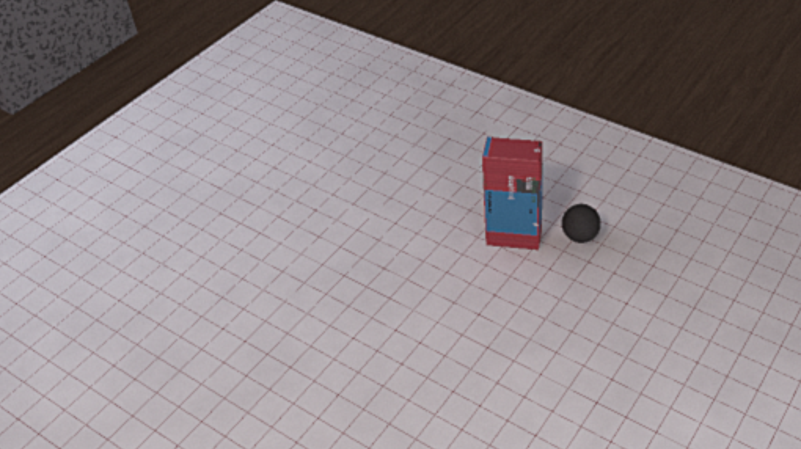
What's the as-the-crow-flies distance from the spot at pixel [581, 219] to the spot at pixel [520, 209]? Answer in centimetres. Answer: 6.4
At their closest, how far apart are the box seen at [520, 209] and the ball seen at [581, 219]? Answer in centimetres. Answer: 2.0
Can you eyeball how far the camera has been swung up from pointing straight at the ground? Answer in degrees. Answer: 45
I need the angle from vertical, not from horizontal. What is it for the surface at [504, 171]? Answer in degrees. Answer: 0
